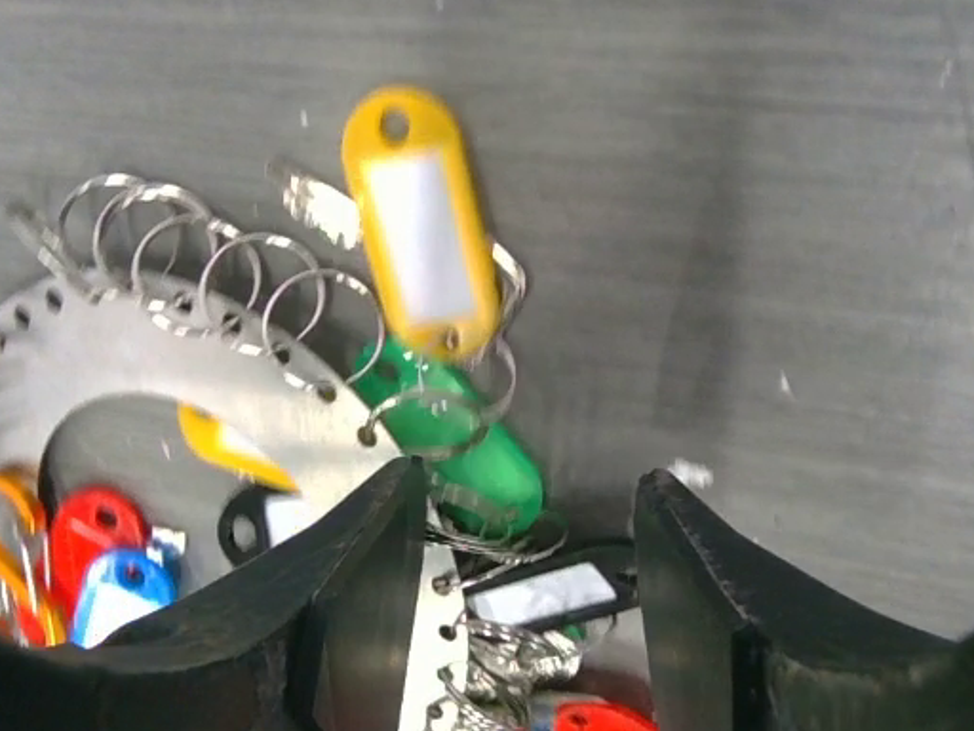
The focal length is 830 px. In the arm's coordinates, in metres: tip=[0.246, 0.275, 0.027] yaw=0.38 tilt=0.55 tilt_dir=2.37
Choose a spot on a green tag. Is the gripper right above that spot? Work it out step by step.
Green tag: at (489, 471)
Going straight down, the gripper lands at: (547, 449)
Gap right in the image ≈ -0.011 m
Gap up in the image ≈ -0.004 m
Image right, in the arm's axes = (cos(yaw), sin(yaw)) = (cos(0.38), sin(0.38)) = (0.929, 0.371)
Image up, in the arm's axes = (-sin(yaw), cos(yaw)) = (-0.371, 0.929)
Move = gap right × image right + gap up × image up = -0.011 × (0.929, 0.371) + (-0.004) × (-0.371, 0.929) = (-0.009, -0.008) m
Goal = tip + move = (0.246, 0.275) + (-0.009, -0.008) = (0.237, 0.267) m
Distance to move = √((-0.009)² + (-0.008)²) = 0.012 m
Lined up (within 0.02 m)? 0.012 < 0.02, so yes
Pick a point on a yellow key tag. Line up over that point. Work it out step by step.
Yellow key tag: at (427, 244)
Going straight down, the gripper lands at: (547, 449)
Gap right in the image ≈ -0.020 m
Gap up in the image ≈ 0.041 m
Image right, in the arm's axes = (cos(yaw), sin(yaw)) = (cos(0.38), sin(0.38)) = (0.929, 0.371)
Image up, in the arm's axes = (-sin(yaw), cos(yaw)) = (-0.371, 0.929)
Move = gap right × image right + gap up × image up = -0.020 × (0.929, 0.371) + 0.041 × (-0.371, 0.929) = (-0.034, 0.031) m
Goal = tip + move = (0.246, 0.275) + (-0.034, 0.031) = (0.212, 0.306) m
Distance to move = √((-0.034)² + 0.031²) = 0.046 m
Lined up to begin with (within 0.02 m)? 0.046 ≥ 0.02, so no
